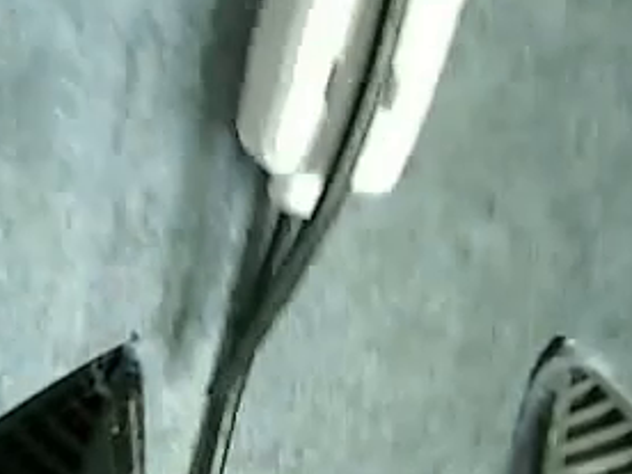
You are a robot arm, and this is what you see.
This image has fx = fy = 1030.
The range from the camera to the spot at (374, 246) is 21.7cm.
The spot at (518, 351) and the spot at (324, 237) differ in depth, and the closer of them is the spot at (324, 237).
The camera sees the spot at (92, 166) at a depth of 19.0cm.
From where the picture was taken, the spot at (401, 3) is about 17.6cm away.
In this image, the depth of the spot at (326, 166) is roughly 18.7cm.
